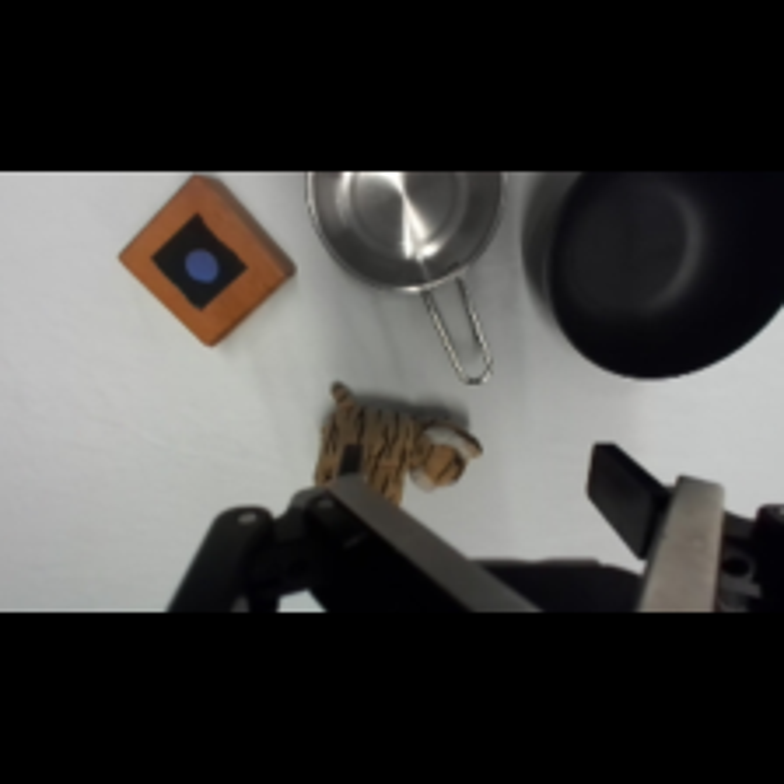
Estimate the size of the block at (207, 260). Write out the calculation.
Actual size ≈ 9.1 cm
Edges: (164, 304), (251, 217)
Size in pixels = √((251 - 164)² + (304 - 217)²) = 123 px
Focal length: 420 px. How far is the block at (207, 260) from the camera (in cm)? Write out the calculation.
Depth = focal length × actual size / size in pixels = 420 × 9.1 / 123 = 31.1 cm
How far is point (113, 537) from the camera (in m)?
0.43
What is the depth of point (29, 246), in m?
0.33
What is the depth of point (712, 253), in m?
0.34
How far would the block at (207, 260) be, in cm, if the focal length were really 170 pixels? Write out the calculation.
Depth = focal length × actual size / size in pixels = 170 × 9.1 / 123 = 12.6 cm
